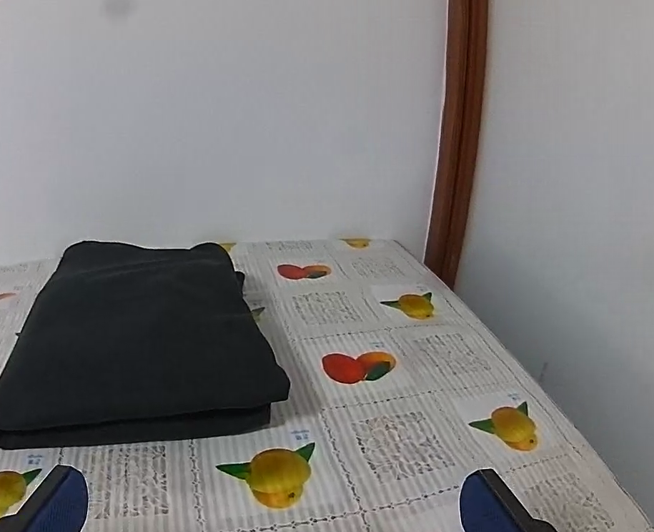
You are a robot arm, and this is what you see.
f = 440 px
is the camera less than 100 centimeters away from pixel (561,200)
yes
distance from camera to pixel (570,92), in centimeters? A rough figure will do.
about 58 centimeters
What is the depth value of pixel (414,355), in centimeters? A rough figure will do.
about 51 centimeters
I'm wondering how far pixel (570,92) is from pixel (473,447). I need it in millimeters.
about 551 millimeters
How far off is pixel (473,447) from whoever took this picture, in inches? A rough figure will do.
about 15 inches
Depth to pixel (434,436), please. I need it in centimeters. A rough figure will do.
about 39 centimeters
